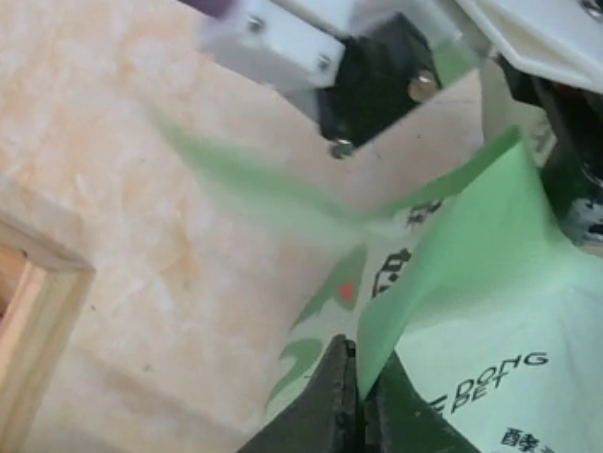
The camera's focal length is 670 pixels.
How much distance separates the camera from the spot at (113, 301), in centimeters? Around 46.7 cm.
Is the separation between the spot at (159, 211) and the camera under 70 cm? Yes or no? Yes
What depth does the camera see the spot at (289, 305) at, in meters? I'd estimate 0.433 m.
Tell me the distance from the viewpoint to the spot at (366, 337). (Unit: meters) About 0.128 m.
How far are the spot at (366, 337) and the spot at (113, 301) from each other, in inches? Looks like 14.5 in.
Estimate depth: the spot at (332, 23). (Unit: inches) 4.4 in from the camera.
